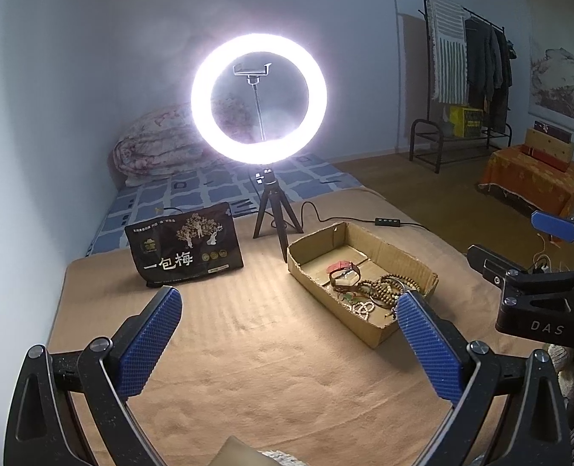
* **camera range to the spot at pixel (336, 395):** 32.2 cm
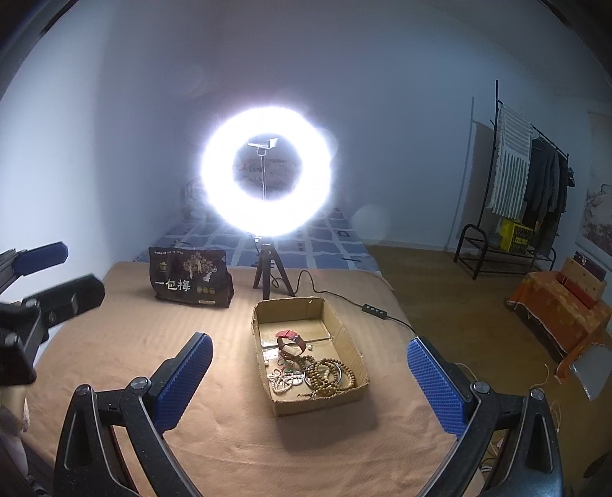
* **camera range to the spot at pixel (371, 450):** 28.4 cm
